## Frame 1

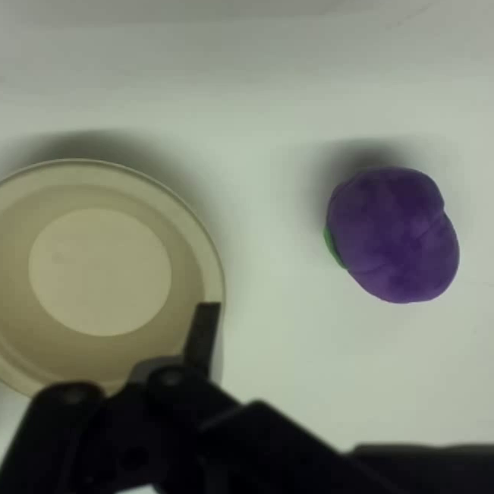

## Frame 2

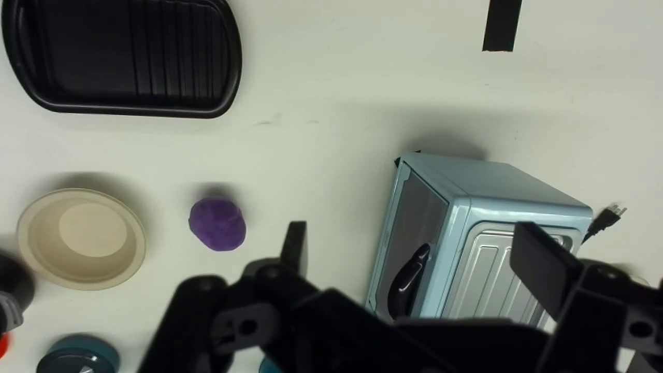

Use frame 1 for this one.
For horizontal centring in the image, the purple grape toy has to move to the left.
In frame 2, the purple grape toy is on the left.
